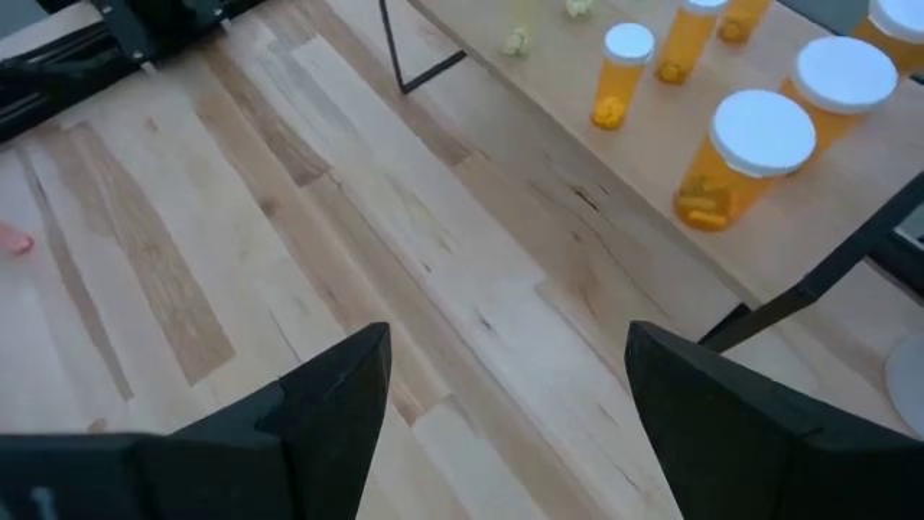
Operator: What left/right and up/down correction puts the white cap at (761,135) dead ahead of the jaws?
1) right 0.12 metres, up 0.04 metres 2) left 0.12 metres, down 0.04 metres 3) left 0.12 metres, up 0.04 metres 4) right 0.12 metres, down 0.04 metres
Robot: 1
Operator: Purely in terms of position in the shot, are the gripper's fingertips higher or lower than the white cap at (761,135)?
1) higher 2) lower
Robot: 2
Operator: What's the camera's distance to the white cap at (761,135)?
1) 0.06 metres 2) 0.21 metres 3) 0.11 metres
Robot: 2
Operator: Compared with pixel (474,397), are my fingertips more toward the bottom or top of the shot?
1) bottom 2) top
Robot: 2
